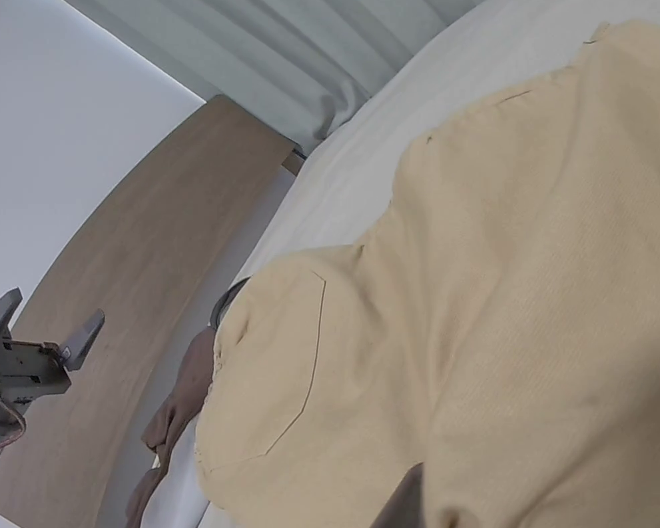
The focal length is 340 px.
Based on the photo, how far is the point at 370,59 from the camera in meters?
1.102

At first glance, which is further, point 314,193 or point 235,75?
point 235,75

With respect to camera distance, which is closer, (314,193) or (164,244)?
(314,193)

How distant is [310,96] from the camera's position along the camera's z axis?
125.0 cm

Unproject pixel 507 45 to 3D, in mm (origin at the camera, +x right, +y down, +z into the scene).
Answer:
(190, -267, 334)

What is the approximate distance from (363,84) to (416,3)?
335 millimetres

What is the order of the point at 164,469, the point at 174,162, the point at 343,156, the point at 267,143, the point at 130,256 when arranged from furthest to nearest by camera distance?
the point at 267,143, the point at 174,162, the point at 130,256, the point at 343,156, the point at 164,469

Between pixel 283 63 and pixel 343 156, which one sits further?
pixel 283 63

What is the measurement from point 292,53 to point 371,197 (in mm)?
1049

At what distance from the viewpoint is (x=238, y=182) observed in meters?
1.276

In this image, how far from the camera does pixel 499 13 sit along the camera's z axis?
0.510m

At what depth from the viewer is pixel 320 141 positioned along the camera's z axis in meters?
1.364

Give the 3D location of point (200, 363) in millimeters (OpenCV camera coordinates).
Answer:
(-209, 149, 545)

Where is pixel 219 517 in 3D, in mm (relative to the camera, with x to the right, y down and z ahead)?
(-122, 234, 292)

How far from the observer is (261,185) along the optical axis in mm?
1315

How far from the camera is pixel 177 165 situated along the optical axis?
119.4 centimetres

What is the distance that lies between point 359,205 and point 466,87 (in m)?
0.185

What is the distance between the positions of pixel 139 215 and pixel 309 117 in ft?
2.229

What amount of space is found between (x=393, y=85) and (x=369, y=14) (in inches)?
11.06

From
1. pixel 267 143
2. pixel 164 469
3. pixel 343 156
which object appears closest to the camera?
pixel 164 469

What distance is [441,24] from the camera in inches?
36.29

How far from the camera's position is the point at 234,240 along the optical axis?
1198 millimetres

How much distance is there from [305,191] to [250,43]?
27.85 inches
